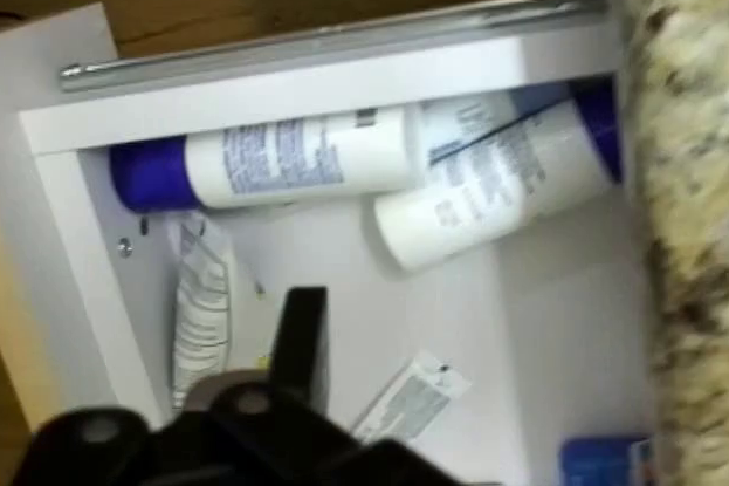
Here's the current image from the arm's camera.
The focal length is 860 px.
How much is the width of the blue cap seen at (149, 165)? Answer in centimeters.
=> 2.5 cm, roughly.
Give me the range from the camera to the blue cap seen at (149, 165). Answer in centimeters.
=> Estimated at 29.5 cm.
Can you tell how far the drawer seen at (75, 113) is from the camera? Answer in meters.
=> Roughly 0.275 m from the viewpoint.
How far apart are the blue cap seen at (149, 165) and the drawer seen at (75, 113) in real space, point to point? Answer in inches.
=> Just about 1.2 in.
